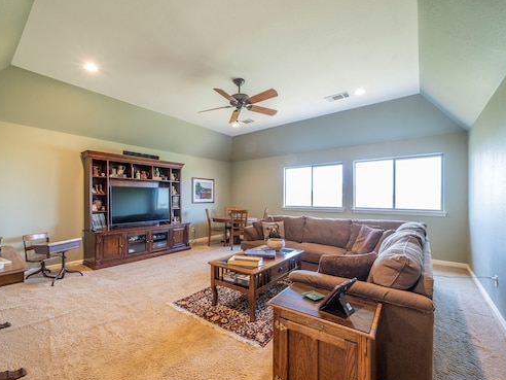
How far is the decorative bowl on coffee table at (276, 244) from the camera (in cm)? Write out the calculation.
Edge pixels: (266, 244), (285, 244)
Real size ≈ 26.7 cm
Apparent size = 285 − 266 = 19 px
Focal length ≈ 240 px
Depth = focal length × real size ÷ apparent size = 240 × 26.7 ÷ 19 = 337.3 cm
